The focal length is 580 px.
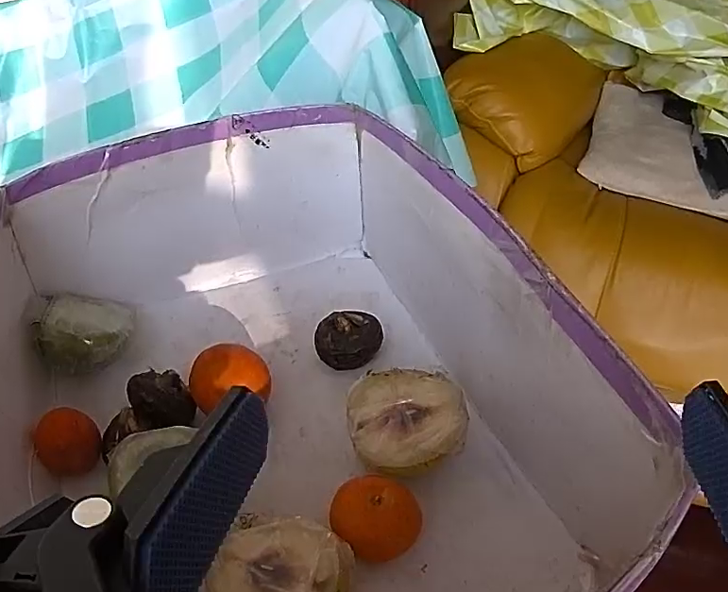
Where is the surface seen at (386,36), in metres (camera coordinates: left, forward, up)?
(-0.011, 0.375, 0.179)

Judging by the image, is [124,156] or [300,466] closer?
[300,466]

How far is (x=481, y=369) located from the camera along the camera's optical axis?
30.6cm

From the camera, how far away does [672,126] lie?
3.022 ft

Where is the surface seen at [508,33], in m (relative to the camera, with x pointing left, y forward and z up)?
(-0.258, 0.983, 0.490)

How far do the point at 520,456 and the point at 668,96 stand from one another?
0.988m

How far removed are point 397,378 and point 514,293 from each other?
3.19 inches

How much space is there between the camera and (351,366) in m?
0.339

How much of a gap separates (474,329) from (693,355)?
62.0 cm

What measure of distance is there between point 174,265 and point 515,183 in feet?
2.093

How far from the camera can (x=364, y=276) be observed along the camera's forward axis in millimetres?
402

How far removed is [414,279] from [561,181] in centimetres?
60.6

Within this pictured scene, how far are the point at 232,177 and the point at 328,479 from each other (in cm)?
19.4

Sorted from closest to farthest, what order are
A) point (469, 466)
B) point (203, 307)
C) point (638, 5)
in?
1. point (469, 466)
2. point (203, 307)
3. point (638, 5)

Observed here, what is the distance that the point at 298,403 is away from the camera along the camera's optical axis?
12.89 inches

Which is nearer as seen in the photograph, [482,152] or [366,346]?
[366,346]

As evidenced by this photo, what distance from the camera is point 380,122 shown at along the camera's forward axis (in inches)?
13.04

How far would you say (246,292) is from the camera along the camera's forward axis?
394 millimetres

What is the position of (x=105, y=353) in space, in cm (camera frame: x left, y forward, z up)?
(15.6, 32.4, -3.7)

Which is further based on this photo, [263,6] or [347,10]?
[263,6]

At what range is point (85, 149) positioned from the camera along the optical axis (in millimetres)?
548

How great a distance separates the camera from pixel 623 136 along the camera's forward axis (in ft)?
3.020

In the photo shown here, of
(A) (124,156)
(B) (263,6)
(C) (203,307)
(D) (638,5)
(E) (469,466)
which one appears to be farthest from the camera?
(D) (638,5)
